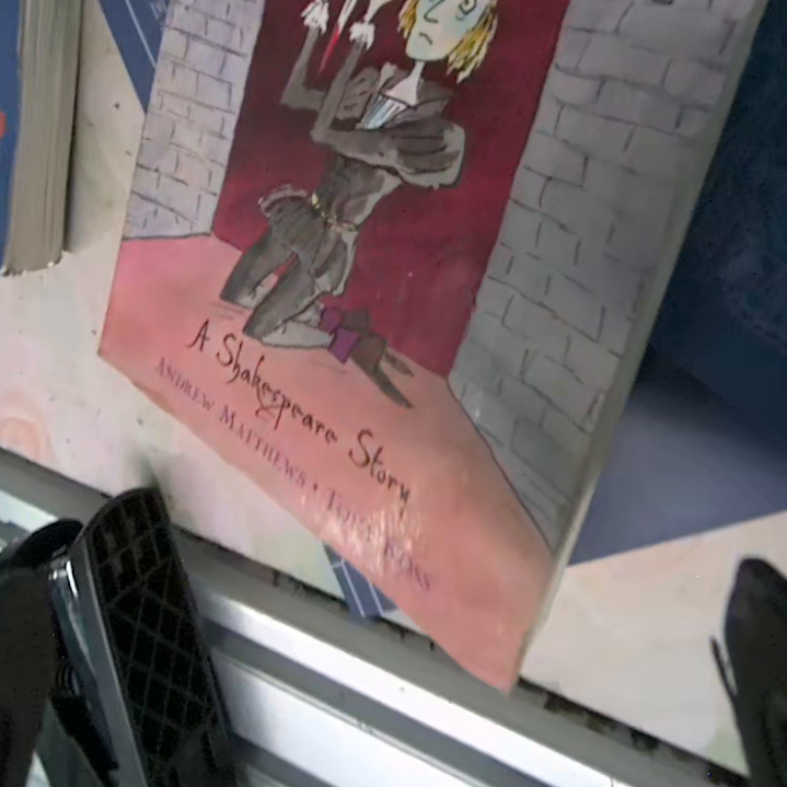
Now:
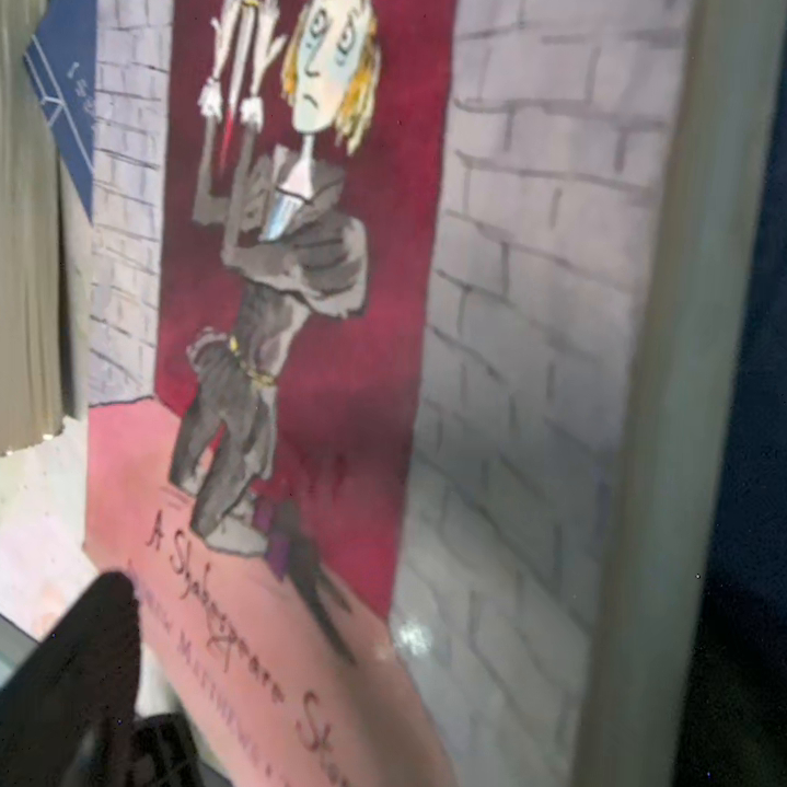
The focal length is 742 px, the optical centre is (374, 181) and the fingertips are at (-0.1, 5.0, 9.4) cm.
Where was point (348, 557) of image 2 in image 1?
[414, 342]
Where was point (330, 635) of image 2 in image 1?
[389, 392]
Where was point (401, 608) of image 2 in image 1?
[460, 367]
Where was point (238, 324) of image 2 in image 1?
[321, 185]
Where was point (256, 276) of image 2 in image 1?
[348, 152]
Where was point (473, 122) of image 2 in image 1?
[569, 81]
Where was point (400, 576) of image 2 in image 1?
[462, 349]
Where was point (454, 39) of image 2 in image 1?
[562, 27]
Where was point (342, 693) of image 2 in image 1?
[396, 427]
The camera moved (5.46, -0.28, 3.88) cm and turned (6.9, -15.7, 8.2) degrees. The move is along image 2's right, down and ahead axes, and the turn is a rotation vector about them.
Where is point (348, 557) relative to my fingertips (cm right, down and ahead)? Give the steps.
In image 1: (414, 342)
Lens distortion: small
Corrected for the turn = (414, 342) rotated by (-6.9, 15.7, -8.2) degrees = (664, 428)
Parallax in x = 664 - 348 = 316 px
Pixels from centre = 664 - 374 = 290 px
Depth = (focal length · move right - pixels from centre · move ahead) / parallax = (742 · 5.46 - 290 · 3.88) / 316 = (4051.32 - 1125.2) / 316 = 2926.12 / 316 = 9.3 cm
Right of the camera ≈ -0.3 cm
Down from the camera ≈ 4.4 cm
From the fingertips = (right, down, depth) - fingertips = (-0.3, 4.4, 9.3) - (-0.1, 5.0, 9.4) = (-0.2, -0.6, -0.1) cm
Would the fingertips close on that exact spot? yes
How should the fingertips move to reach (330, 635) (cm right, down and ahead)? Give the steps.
In image 1: (389, 392)
Lens distortion: small
Corrected for the turn = (389, 392) rotated by (-6.9, 15.7, -8.2) degrees = (644, 486)
Parallax in x = 644 - 330 = 314 px
Pixels from centre = 644 - 374 = 270 px
Depth = (focal length · move right - pixels from centre · move ahead) / parallax = (742 · 5.46 - 270 · 3.88) / 314 = (4051.32 - 1047.6) / 314 = 3003.72 / 314 = 9.6 cm
Right of the camera ≈ -0.6 cm
Down from the camera ≈ 5.5 cm
From the fingertips = (right, down, depth) - fingertips = (-0.6, 5.5, 9.6) - (-0.1, 5.0, 9.4) = (-0.5, 0.5, 0.2) cm
Would the fingertips close on that exact spot? yes
